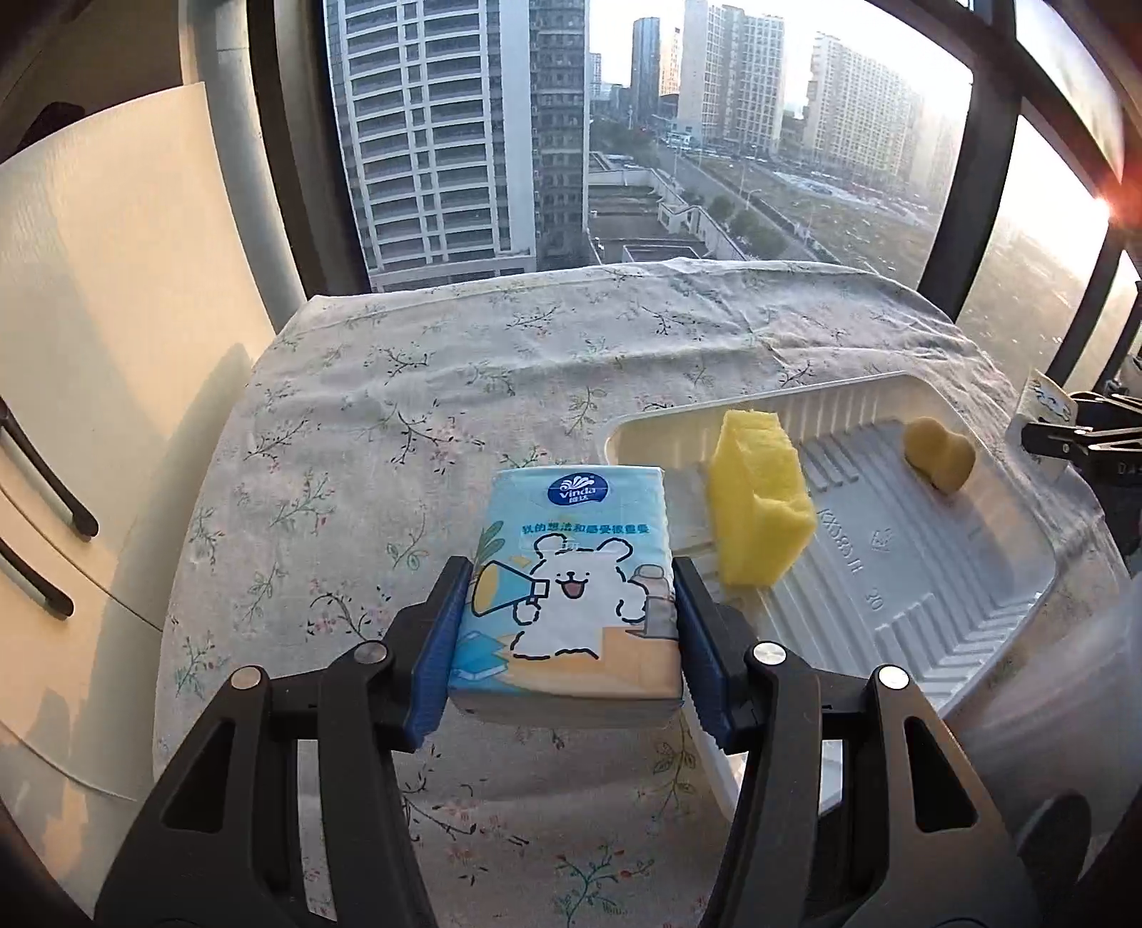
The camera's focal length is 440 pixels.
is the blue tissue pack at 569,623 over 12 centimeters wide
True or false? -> false
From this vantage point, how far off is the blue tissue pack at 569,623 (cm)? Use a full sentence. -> By my estimate, the blue tissue pack at 569,623 is 9.3 centimeters from the camera.
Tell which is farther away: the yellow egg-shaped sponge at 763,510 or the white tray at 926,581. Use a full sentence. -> Between the yellow egg-shaped sponge at 763,510 and the white tray at 926,581, the object deeper in the scene is the white tray.
